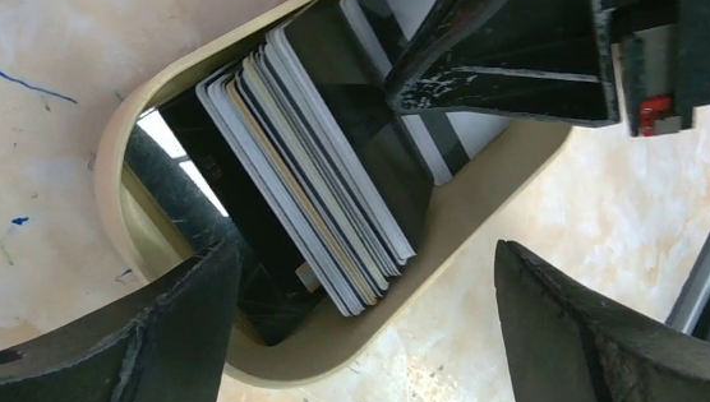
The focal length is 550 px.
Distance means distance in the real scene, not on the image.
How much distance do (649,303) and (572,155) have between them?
4.78 inches

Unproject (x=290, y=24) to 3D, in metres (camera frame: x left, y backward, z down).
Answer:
(0.019, -0.159, -0.051)

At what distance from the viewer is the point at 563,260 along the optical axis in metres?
0.296

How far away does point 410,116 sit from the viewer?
222mm

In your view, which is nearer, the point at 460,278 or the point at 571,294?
the point at 571,294

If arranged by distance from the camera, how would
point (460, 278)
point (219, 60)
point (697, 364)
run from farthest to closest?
point (460, 278)
point (219, 60)
point (697, 364)

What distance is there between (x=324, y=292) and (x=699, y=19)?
137mm

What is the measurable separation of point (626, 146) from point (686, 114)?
0.189 metres

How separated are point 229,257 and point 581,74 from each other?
0.368 feet

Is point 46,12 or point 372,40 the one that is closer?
point 46,12

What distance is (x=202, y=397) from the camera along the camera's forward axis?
0.119m

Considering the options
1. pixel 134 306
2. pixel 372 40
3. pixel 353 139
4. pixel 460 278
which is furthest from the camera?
pixel 460 278

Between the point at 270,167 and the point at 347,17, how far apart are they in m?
0.074

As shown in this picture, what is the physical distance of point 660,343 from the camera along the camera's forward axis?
8.0 centimetres

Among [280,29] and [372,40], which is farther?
[372,40]

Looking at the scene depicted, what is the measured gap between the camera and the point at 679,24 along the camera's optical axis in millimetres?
120

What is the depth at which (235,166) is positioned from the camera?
175 millimetres

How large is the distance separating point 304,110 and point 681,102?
0.104 metres

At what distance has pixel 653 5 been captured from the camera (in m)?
0.127

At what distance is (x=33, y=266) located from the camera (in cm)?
16.2

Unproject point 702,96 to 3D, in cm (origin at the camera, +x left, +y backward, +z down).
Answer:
(-9.1, -14.1, -2.7)

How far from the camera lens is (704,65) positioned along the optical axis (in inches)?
5.13

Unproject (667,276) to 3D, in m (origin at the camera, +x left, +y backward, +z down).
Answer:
(-0.203, -0.355, 0.049)
